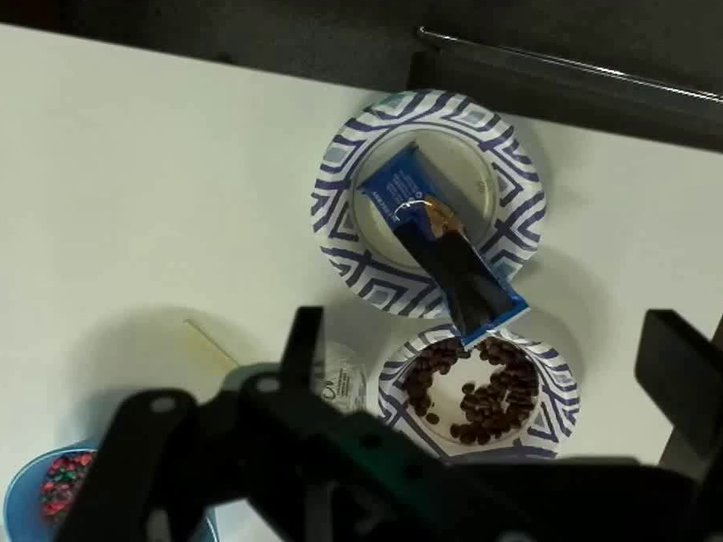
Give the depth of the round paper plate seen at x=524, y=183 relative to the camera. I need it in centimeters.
36.1 centimeters
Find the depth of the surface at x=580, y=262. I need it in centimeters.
41.2 centimeters
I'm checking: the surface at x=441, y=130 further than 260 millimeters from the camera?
yes
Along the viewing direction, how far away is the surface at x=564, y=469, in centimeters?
9.5 centimeters
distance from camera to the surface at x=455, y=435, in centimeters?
46.3 centimeters
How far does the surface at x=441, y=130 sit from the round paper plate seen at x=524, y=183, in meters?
0.065 meters
